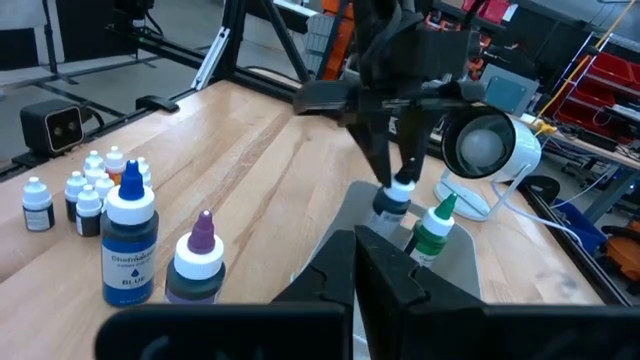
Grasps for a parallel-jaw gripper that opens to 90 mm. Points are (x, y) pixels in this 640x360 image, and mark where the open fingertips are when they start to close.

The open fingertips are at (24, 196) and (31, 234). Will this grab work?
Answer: Yes

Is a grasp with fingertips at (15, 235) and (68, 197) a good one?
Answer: No

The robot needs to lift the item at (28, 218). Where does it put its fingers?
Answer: [[20, 203], [58, 223]]

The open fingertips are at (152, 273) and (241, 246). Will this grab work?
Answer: Yes

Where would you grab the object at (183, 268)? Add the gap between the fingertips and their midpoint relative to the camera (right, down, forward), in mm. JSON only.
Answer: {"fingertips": [[152, 254], [239, 268]], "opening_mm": 49, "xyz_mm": [-73, 47, 190]}

